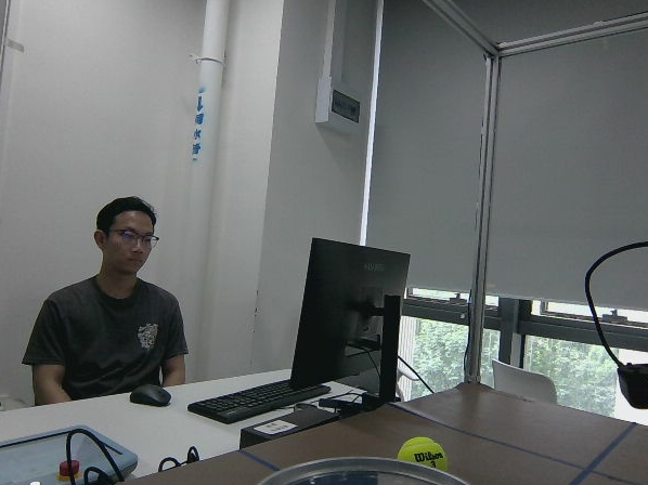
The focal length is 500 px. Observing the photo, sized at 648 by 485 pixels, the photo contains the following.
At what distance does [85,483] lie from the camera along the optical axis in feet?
2.315

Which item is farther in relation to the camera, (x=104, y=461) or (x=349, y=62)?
(x=349, y=62)

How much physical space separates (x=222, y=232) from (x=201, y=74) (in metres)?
0.790

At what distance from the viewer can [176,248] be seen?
2.708 meters

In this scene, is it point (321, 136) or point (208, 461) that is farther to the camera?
point (321, 136)

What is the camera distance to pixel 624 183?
217.4cm

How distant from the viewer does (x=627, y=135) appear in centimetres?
218.0

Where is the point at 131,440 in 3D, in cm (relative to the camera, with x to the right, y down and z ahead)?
(-38.9, 40.0, 101.9)

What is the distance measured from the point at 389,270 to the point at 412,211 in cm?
154.3

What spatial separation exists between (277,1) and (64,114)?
1.118m

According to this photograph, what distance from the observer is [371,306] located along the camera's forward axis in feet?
4.095

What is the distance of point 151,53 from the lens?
256.9cm

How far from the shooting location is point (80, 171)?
7.658ft

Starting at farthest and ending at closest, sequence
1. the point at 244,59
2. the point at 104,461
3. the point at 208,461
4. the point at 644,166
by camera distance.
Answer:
the point at 244,59
the point at 644,166
the point at 104,461
the point at 208,461

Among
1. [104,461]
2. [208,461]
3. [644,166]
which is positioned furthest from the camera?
[644,166]

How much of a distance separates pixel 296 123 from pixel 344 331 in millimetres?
1578

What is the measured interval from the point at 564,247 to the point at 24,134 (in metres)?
2.433

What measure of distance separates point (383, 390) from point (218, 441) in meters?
0.388

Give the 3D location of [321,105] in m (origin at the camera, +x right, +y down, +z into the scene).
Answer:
(-0.014, -0.705, 2.594)

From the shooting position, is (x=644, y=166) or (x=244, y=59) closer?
(x=644, y=166)

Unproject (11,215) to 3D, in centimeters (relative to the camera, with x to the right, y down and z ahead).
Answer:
(-131.4, -11.1, 213.3)

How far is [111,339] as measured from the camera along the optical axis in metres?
1.608

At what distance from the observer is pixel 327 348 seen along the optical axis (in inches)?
43.41
